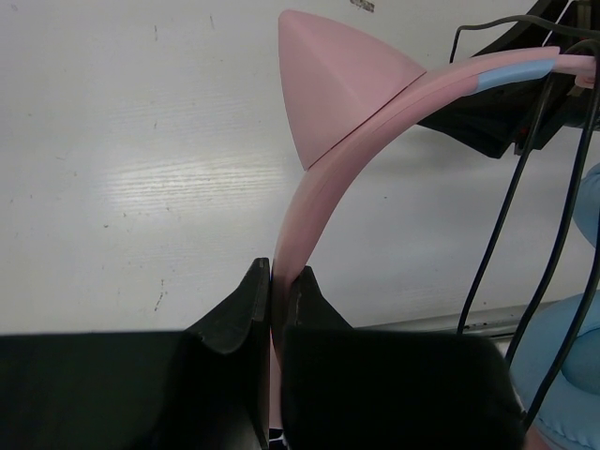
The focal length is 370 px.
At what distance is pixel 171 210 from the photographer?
43.4cm

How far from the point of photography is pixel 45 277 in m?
0.432

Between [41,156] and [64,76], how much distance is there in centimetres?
9.4

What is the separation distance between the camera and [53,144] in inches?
16.44

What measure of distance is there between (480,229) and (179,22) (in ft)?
1.424

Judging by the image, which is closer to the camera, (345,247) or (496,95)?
(496,95)

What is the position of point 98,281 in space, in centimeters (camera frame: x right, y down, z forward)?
(-24.0, 6.4, 43.7)

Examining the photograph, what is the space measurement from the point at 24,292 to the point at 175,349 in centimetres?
51.0

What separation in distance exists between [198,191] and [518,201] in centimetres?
39.5

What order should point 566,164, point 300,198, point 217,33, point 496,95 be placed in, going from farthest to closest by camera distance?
point 566,164 > point 217,33 > point 496,95 > point 300,198

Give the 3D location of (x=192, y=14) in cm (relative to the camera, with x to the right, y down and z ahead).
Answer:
(-12.2, -24.2, 41.3)

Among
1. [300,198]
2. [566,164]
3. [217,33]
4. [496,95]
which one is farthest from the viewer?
[566,164]

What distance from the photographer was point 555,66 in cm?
10.8

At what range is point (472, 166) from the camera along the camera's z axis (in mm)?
450

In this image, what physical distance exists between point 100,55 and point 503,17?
0.472 metres

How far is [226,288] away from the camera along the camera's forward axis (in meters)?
0.447

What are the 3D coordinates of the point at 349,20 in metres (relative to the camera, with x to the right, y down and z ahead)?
(0.057, -0.242, 0.424)

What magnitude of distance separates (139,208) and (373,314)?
312 millimetres

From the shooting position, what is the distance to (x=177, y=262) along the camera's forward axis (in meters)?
0.440

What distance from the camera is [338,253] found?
45.1cm

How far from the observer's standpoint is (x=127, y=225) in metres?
0.432

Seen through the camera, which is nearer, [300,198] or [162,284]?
[300,198]
